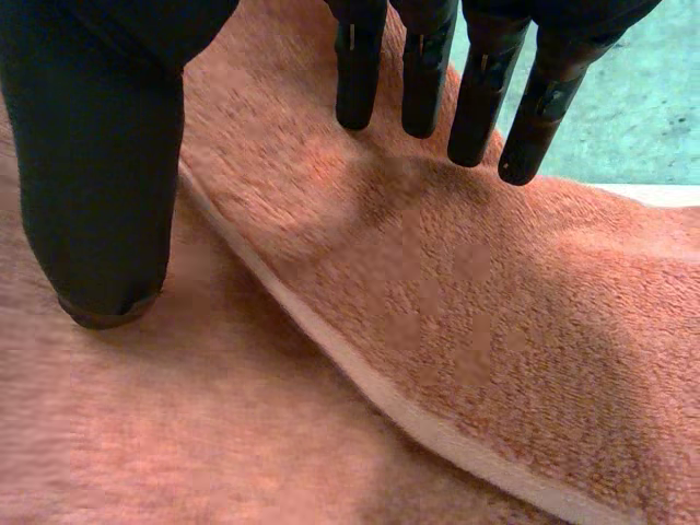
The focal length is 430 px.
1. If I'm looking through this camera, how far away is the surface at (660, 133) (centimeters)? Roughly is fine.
52 cm
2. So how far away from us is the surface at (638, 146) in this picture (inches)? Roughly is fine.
21 in
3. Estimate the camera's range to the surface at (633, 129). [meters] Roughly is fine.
0.54 m
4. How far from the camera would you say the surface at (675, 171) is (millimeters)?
529 mm
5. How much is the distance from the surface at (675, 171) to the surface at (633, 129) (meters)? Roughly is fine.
0.07 m
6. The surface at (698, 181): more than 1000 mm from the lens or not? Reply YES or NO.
NO
